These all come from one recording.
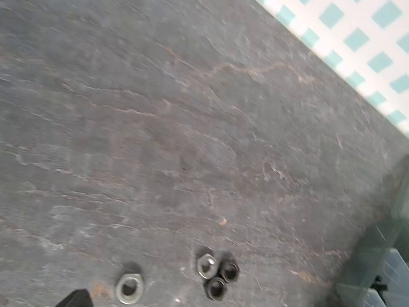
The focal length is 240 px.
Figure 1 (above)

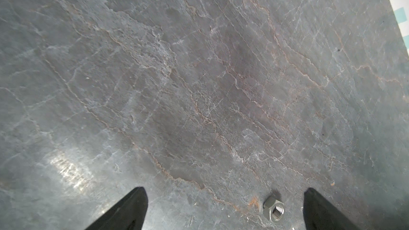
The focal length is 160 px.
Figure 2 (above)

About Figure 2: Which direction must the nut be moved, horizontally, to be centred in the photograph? left
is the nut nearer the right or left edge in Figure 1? left
